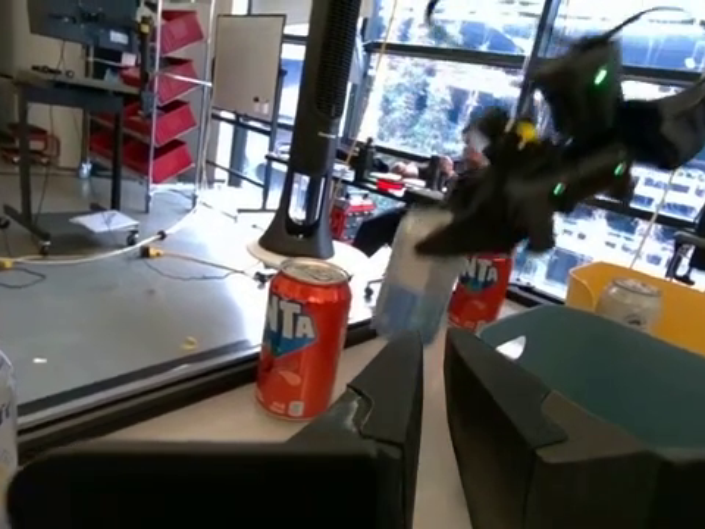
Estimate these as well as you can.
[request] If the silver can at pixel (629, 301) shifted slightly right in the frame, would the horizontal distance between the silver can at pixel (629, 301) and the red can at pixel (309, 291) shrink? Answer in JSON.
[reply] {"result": "no"}
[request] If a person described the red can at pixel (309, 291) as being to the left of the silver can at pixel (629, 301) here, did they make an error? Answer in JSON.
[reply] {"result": "no"}
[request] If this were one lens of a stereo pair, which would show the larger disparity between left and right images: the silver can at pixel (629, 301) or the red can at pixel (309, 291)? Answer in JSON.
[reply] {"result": "the red can"}
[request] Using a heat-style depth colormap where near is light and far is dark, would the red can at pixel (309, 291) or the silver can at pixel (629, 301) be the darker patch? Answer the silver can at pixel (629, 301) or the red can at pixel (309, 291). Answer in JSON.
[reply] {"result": "the silver can"}
